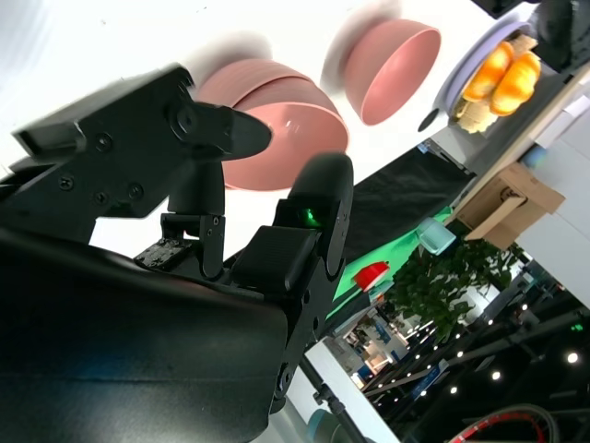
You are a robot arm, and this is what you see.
> What distance separates the spot at pixel [336, 134] from the camera?
Around 0.325 m
> Say the depth of the spot at pixel [206, 18].
Around 0.254 m
> From the camera, how far is the spot at pixel [562, 242]?
Around 2.147 m
> Are the camera and the spot at pixel [422, 238] separated by more than 2 m? Return a boolean.
False
> What's the depth of the spot at pixel [381, 389] in this frame?
Around 7.233 m
